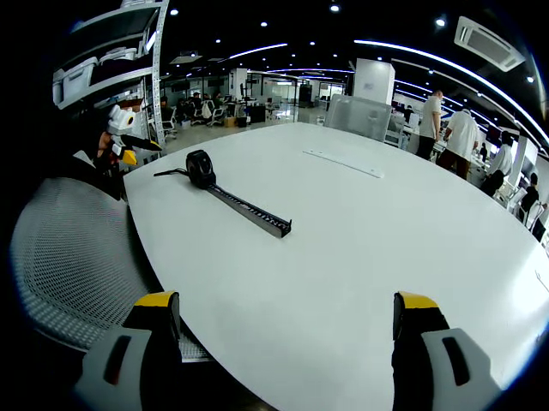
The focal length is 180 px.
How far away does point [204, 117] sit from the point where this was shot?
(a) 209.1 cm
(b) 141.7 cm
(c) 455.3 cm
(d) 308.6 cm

(c)

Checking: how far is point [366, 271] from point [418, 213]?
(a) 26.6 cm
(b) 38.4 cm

(a)

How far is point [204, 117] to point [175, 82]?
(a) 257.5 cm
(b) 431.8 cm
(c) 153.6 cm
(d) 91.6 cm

(a)

